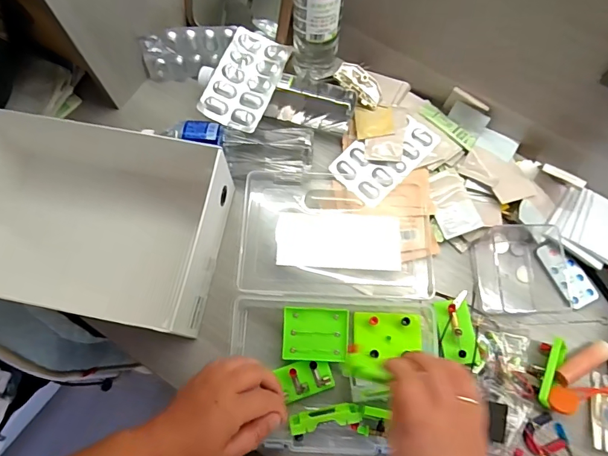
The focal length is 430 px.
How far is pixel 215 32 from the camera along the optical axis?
1.874 feet

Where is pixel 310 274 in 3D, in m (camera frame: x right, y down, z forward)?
(0.008, 0.057, 0.530)

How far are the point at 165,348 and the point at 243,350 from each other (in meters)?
0.089

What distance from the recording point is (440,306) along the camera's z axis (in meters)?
0.517

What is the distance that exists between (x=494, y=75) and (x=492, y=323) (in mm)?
306

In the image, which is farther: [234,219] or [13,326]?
[13,326]

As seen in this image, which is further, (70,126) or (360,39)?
(360,39)

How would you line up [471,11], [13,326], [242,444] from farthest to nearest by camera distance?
[13,326], [471,11], [242,444]

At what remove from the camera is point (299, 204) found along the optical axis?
1.820ft

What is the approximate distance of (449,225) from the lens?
0.544m

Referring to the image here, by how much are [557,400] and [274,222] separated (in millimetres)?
382

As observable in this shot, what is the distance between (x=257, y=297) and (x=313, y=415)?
144mm

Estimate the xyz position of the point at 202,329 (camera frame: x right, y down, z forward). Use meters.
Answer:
(-0.123, 0.123, 0.519)

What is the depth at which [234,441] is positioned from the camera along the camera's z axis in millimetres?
385

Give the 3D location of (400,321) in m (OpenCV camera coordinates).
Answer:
(0.113, 0.110, 0.507)

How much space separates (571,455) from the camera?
482mm

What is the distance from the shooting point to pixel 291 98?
584 millimetres

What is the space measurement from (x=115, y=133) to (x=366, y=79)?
33.8 centimetres

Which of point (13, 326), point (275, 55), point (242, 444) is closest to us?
point (242, 444)

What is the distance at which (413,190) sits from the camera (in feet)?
1.834

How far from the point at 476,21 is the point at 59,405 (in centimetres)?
133.4

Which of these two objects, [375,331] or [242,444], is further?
[375,331]

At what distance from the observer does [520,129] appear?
0.572 metres
